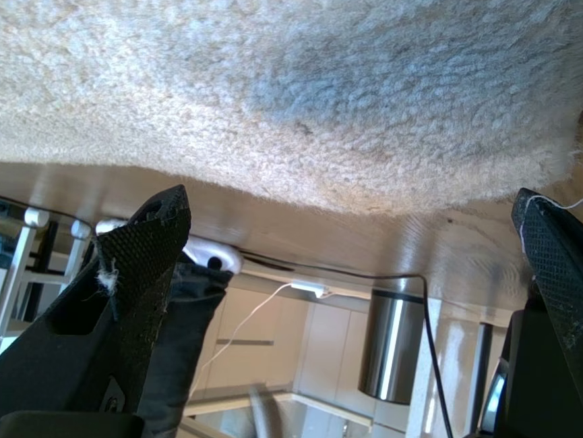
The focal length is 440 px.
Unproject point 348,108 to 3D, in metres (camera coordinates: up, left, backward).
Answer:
(0.037, -0.020, -0.148)

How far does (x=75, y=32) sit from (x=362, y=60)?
0.315 feet

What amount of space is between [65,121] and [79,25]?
0.131 m

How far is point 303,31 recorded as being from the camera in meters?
0.116

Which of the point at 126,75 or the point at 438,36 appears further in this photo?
the point at 126,75

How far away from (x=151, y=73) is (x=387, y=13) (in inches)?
3.64

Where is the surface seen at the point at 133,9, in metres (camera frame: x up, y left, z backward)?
(0.059, 0.045, -0.127)

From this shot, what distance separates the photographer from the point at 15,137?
12.58 inches

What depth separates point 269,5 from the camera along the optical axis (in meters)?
0.111

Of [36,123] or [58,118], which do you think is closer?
[58,118]

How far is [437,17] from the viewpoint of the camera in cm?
10.1

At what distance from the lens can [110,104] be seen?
209mm

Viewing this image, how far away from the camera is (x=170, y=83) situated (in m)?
0.164

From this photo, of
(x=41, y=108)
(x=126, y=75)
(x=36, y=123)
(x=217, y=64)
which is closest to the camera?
(x=217, y=64)

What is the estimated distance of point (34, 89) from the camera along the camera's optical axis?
0.211m

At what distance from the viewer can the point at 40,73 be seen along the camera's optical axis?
0.190 meters

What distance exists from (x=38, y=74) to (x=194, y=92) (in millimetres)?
77
